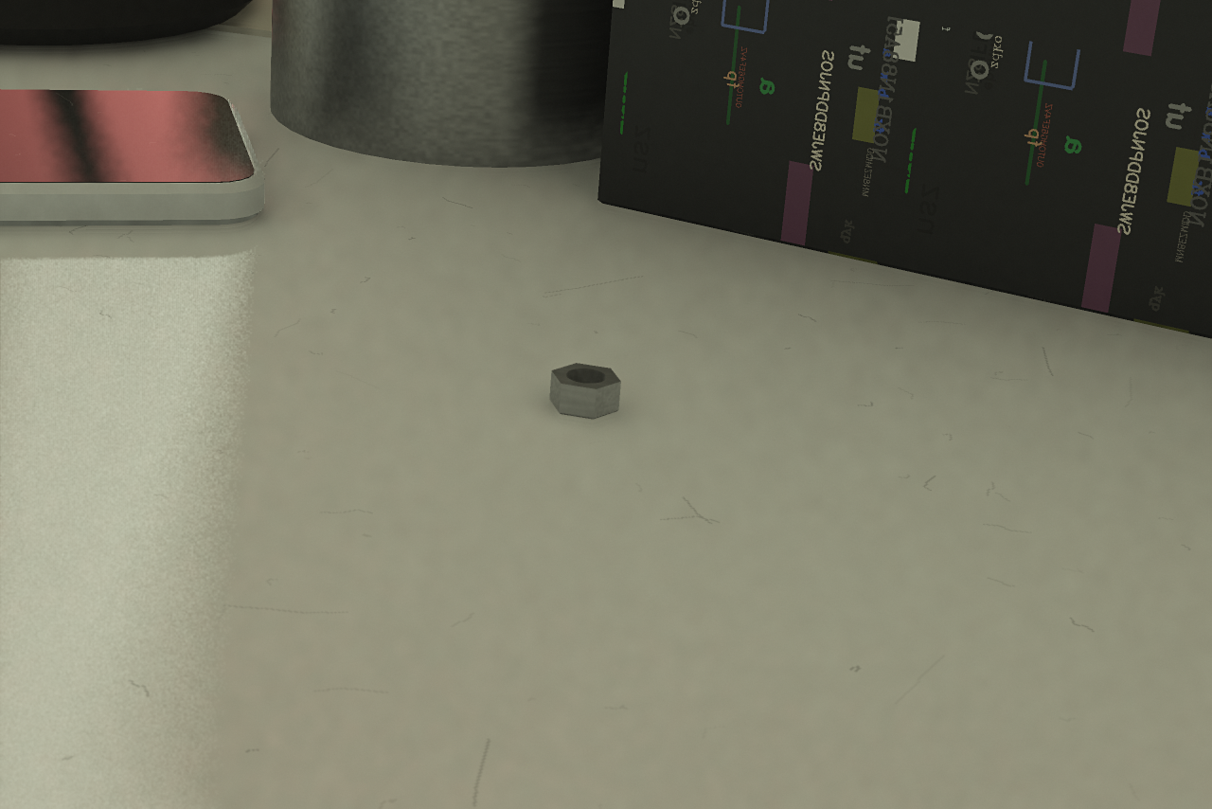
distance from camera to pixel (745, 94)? 42.8 cm
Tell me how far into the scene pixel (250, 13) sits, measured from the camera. 57.7 cm
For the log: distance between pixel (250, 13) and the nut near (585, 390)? 26.8 cm
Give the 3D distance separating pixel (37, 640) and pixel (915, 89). 20.9 cm
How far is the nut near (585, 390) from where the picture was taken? 34.3 cm
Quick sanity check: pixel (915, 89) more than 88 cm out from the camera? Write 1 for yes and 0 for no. 0
